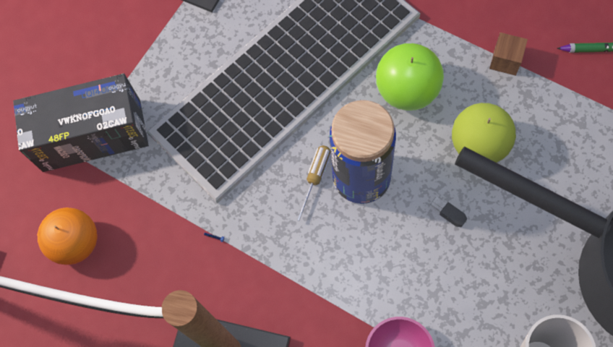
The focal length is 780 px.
The block located at (508, 53) and the plug located at (449, 212) are 0.212 metres apart.
Along the camera's viewing axis, the box located at (80, 123) is 0.909 metres out.
The scene depth at the plug located at (449, 212) is 0.911 metres.
The direct distance between the box located at (80, 123) and the screwdriver located at (316, 170) works out to 0.283 metres.
Relative to the camera, the screwdriver located at (316, 170) sits at a depth of 0.933 metres.
The straight-line distance between the surface at (495, 146) and the surface at (571, 217) is 0.123 metres.
